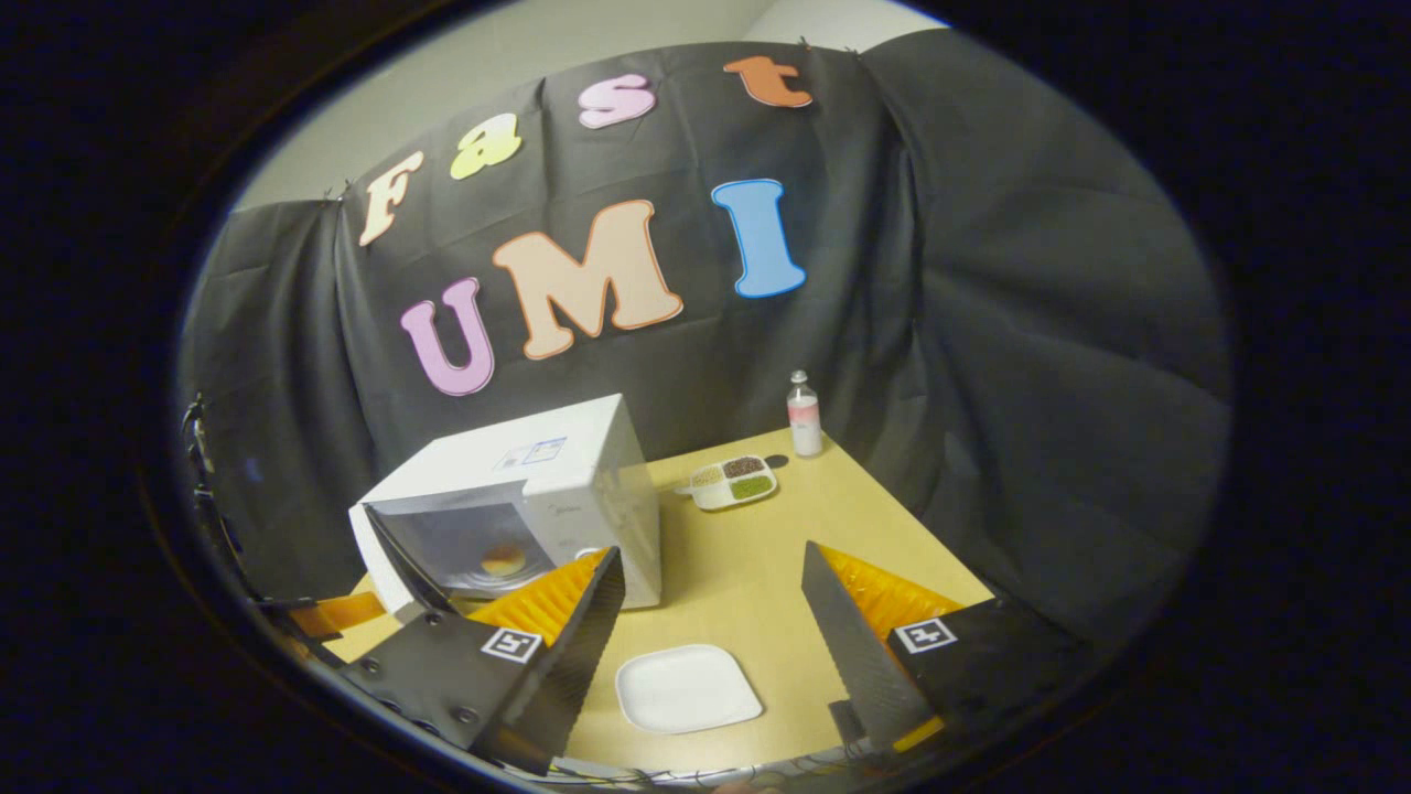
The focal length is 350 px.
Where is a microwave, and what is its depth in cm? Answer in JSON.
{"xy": [526, 492], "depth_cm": 31.0}
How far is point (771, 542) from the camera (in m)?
0.486
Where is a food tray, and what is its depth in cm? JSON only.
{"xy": [736, 481], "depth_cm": 65.8}
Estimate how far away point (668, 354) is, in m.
0.763
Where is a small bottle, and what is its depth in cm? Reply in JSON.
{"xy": [806, 422], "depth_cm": 66.0}
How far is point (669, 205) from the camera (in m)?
0.647
